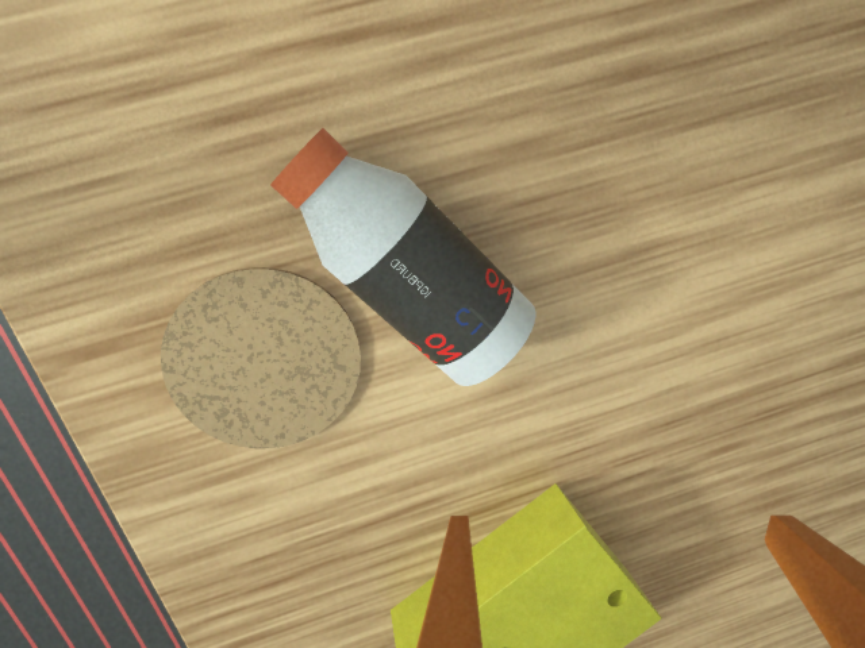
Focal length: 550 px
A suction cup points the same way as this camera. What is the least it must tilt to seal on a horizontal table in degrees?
20°
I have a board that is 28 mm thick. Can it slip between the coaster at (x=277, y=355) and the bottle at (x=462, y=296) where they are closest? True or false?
false
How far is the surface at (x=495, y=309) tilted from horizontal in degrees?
27°
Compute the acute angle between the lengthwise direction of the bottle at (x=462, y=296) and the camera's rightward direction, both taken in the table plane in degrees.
45°
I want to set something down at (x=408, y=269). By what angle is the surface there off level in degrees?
2°
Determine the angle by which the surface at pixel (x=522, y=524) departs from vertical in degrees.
0°
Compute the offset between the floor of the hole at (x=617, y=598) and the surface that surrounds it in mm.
6 mm
